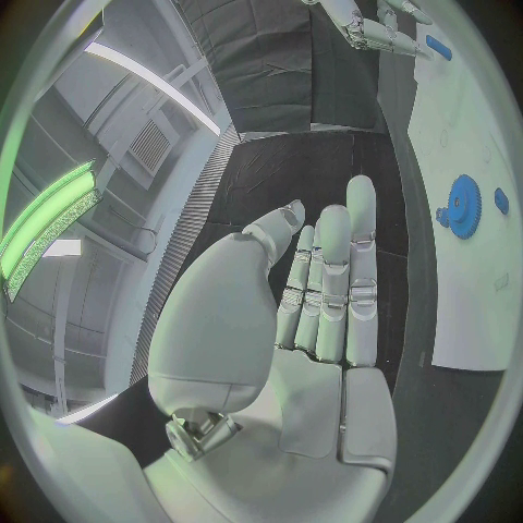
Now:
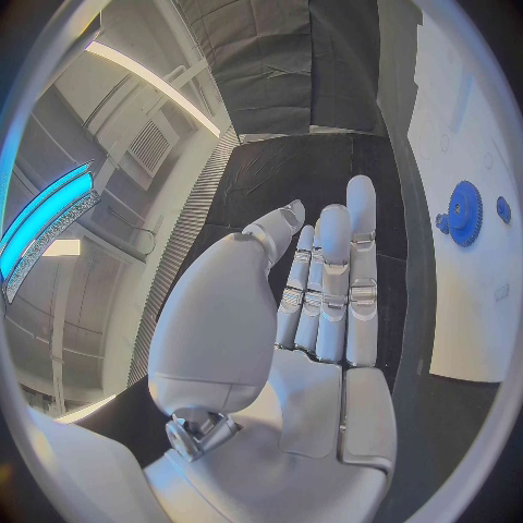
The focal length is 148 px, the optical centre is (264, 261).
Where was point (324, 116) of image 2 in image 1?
[324, 113]
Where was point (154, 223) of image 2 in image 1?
[155, 223]
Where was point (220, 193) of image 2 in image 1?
[221, 191]
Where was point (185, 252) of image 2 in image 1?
[187, 251]
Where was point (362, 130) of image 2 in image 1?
[362, 127]
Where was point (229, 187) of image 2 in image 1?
[230, 186]
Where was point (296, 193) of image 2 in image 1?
[297, 192]
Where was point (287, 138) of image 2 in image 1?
[287, 136]
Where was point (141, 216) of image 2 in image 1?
[142, 215]
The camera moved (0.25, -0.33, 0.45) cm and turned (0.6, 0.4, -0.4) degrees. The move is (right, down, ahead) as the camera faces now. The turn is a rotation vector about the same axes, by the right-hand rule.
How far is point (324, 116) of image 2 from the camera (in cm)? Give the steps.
In image 1: (324, 113)
Lens distortion: too large to triangulate
Depth by eye ≈ 86.6 cm
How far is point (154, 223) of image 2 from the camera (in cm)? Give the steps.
In image 1: (155, 223)
Lens distortion: too large to triangulate
Depth by eye ≈ 156.2 cm
